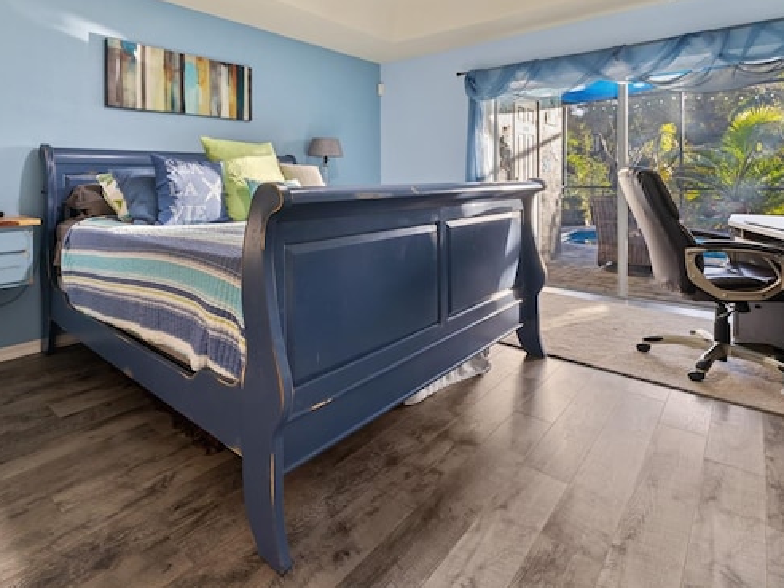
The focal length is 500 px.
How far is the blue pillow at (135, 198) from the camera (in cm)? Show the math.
Edge pixels: (134, 167), (134, 222)
Actual span ~ 31.0 cm
Apparent span = 222 - 167 = 55 px
Distance from the camera = focal length * actual span / apparent span = 500 * 31.0 / 55 = 281.8 cm
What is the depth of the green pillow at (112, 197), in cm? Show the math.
Edge pixels: (104, 173), (123, 221)
Actual span ~ 29.8 cm
Apparent span = sqrt((123 - 104)**2 + (221 - 173)**2) = 52 px
Distance from the camera = focal length * actual span / apparent span = 500 * 29.8 / 52 = 286.5 cm
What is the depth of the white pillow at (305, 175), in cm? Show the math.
Edge pixels: (282, 174), (323, 176)
Actual span ~ 30.2 cm
Apparent span = sqrt((323 - 282)**2 + (176 - 174)**2) = 41 px
Distance from the camera = focal length * actual span / apparent span = 500 * 30.2 / 41 = 368.3 cm
